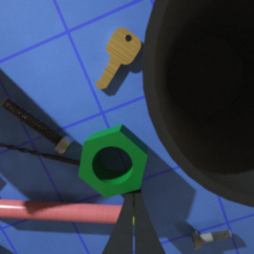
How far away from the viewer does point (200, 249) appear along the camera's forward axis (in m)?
0.153

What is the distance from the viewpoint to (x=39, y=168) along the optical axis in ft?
0.490

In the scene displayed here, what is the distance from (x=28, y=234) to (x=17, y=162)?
0.060m

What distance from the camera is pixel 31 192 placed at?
154 millimetres

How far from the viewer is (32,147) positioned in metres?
0.146

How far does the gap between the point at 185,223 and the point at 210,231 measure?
0.066ft

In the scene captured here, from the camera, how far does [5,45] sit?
13.3cm

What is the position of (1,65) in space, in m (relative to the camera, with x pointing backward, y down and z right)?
(-0.136, -0.040, -0.081)

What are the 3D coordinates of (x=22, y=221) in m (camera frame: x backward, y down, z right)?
(-0.160, 0.073, -0.080)

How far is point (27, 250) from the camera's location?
0.165 m

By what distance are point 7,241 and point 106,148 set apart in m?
0.112

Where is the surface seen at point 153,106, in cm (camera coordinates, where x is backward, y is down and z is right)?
(-5.0, -0.5, 0.7)

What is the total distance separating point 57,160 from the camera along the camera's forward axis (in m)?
0.144

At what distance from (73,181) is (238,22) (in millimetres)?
140

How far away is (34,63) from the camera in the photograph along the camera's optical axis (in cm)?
13.4

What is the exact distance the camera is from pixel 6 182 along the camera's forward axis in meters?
0.154
